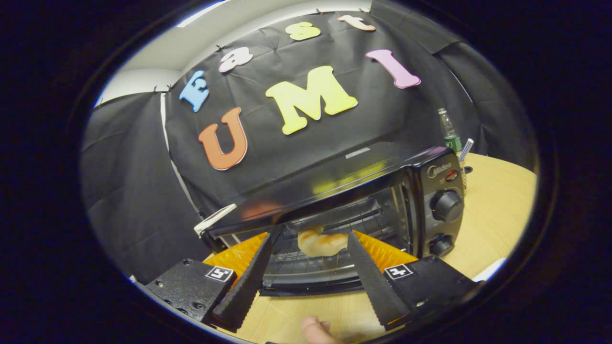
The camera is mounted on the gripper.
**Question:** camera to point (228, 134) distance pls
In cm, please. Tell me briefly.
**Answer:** Roughly 66.6 centimeters from the viewpoint.

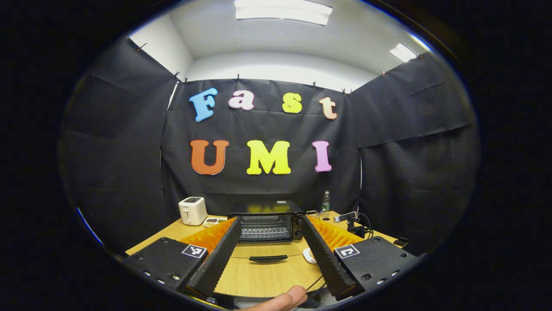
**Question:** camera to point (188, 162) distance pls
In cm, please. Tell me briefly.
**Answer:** Roughly 93.8 centimeters from the viewpoint.

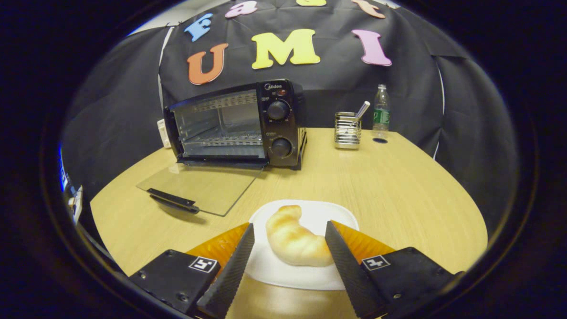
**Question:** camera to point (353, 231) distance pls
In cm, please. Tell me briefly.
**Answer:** Roughly 10.9 centimeters from the viewpoint.

